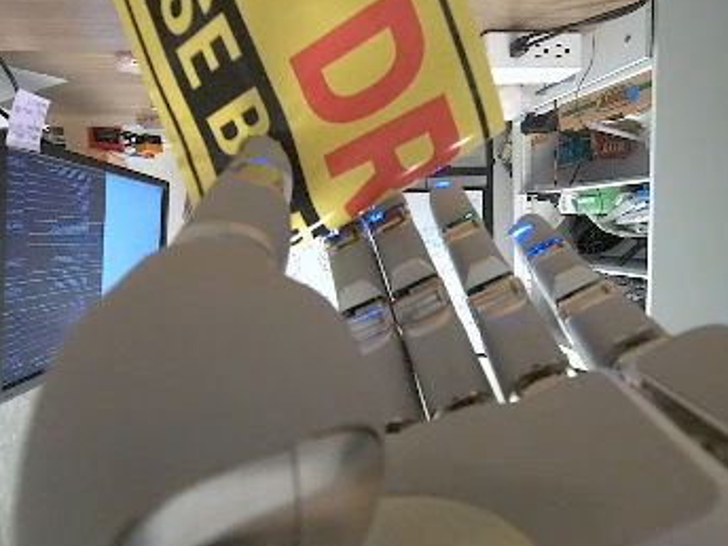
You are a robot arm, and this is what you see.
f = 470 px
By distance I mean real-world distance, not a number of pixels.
(1) How far does the point at x=117, y=263 sit from the point at x=597, y=151? Roughly is fine. Tell me briefly.
Solution: About 2.0 m apart.
(2) What's the z-distance of the point at x=606, y=191 from the camera? Roughly is fine. Tell me briefly.
Solution: Around 2.0 m.
(3) depth from camera for the point at x=597, y=151
Roughly is fine. Tell me briefly.
Solution: Estimated at 2.1 m.
(4) Is the distance from the camera to the point at x=572, y=151 smaller than the distance from the camera to the point at x=642, y=159?
Solution: no
(5) distance camera the point at x=117, y=263
Roughly is fine. Tell me briefly.
Solution: About 1.0 m from the camera.
